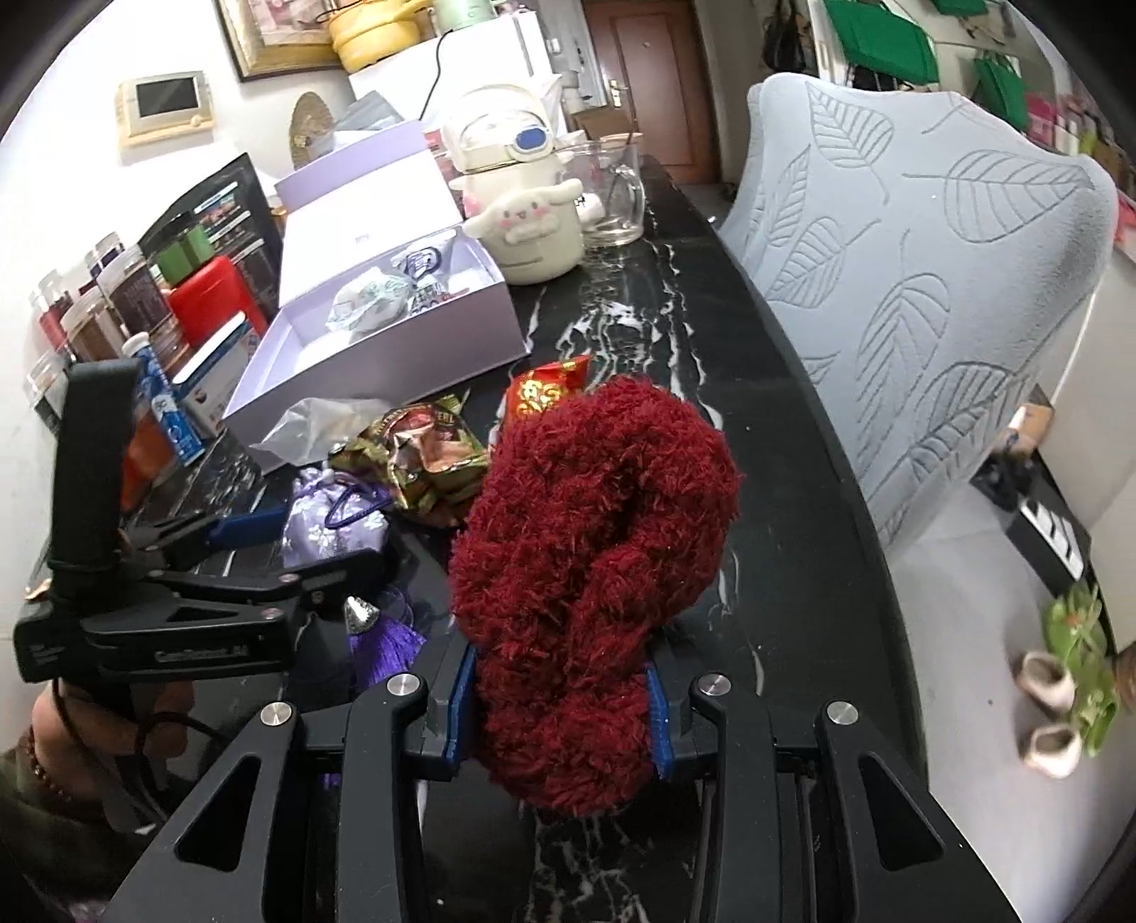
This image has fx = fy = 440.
Query: What camera-frame translation would place the plush-covered kettle at column 525, row 212 exactly where the dark red fuzzy scrunchie at column 588, row 554 is (left/right, up/down, forward/back)? (Unit: cm)
Result: 3.2 right, 22.6 down, 20.7 back
Query: Looking at the gripper camera image, is the dark red fuzzy scrunchie at column 588, row 554 wider than 4 cm? True or false?
Result: True.
